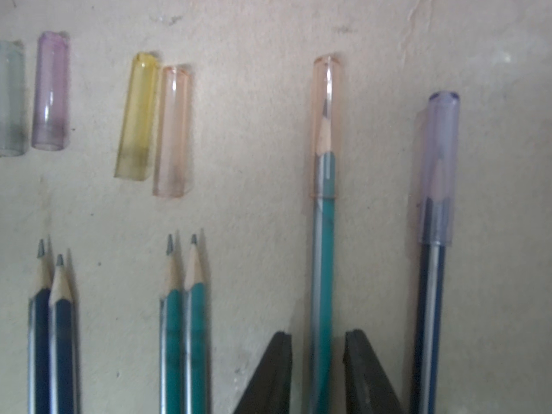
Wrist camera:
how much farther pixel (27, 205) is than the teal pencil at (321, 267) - 0.04 metres.
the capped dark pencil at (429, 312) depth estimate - 0.09 metres.
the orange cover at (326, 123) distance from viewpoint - 0.11 metres.
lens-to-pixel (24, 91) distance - 0.15 metres.
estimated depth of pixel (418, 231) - 0.10 metres.
